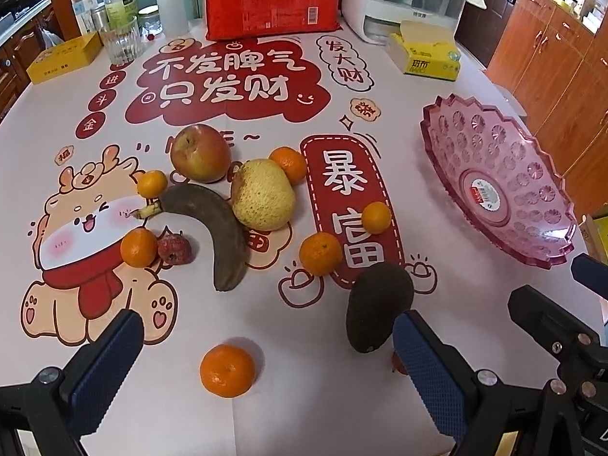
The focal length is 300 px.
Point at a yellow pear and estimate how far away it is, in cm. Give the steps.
Location: (262, 194)
Edge pixels: (263, 158), (263, 231)
Apparent size = 231 - 158 = 73 px
Actual size ≈ 6.8 cm
Distance from the camera = focal length × actual size / apparent size = 300 × 6.8 / 73 = 27.9 cm
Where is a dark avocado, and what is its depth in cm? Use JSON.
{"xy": [379, 305], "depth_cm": 22.6}
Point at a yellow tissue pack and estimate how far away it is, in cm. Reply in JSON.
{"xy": [424, 52], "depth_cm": 44.1}
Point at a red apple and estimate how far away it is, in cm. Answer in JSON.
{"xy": [200, 152], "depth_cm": 30.2}
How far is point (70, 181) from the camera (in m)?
0.351
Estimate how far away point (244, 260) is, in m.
0.281
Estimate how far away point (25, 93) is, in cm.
49.4
